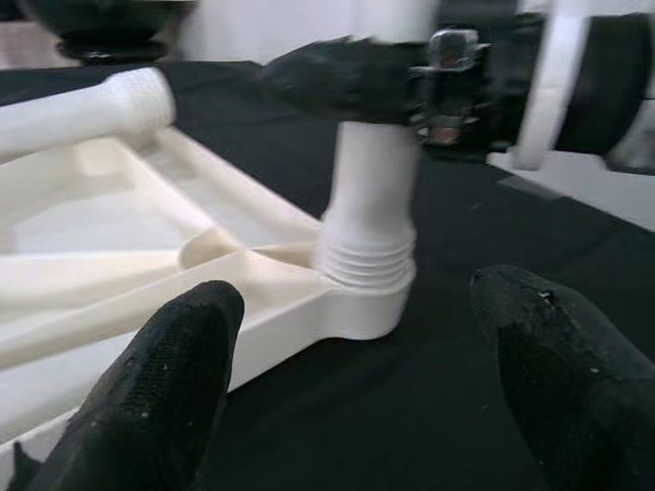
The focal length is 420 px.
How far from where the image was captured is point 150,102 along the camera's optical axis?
1.159 feet

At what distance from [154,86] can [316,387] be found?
29.5cm

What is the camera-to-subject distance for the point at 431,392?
0.656 ft

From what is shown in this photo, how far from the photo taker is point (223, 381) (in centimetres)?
8.3

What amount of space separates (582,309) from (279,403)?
14.7cm

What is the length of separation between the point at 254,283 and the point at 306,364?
48mm

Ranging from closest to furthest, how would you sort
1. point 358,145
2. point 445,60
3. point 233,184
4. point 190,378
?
point 190,378, point 445,60, point 358,145, point 233,184

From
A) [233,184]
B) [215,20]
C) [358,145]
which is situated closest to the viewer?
[358,145]

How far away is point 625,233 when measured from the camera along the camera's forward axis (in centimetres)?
35.9

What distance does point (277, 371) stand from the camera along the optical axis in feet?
0.666

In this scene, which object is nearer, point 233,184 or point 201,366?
point 201,366

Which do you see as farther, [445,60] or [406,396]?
[406,396]

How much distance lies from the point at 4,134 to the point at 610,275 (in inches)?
17.52

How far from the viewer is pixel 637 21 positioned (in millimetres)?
131

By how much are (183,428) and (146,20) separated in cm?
116.3

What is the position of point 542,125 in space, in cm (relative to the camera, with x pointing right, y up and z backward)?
(7.0, 4.0, -13.8)

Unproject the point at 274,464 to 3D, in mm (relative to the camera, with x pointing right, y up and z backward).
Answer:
(-22, -86, -164)

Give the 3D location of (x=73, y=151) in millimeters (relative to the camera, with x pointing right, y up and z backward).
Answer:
(-203, 74, -325)

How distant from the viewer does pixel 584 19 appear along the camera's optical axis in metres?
0.130

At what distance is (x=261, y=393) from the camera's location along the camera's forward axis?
0.629ft

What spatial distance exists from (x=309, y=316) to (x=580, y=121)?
0.140 m

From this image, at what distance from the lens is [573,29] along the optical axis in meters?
0.129

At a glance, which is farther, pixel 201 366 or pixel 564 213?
pixel 564 213
